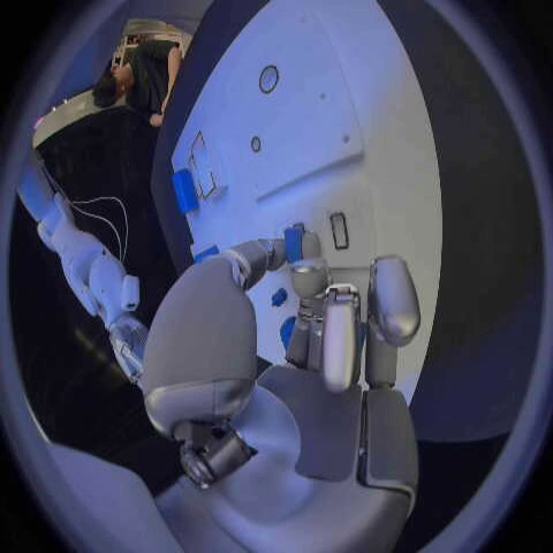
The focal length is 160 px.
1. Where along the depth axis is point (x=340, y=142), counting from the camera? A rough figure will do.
3 in
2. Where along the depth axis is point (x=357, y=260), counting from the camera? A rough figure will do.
4 in
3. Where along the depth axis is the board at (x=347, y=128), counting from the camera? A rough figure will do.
3 in
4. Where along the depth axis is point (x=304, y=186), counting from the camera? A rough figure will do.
5 in
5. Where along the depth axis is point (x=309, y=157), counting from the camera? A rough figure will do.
4 in
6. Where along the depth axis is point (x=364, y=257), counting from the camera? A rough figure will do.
4 in
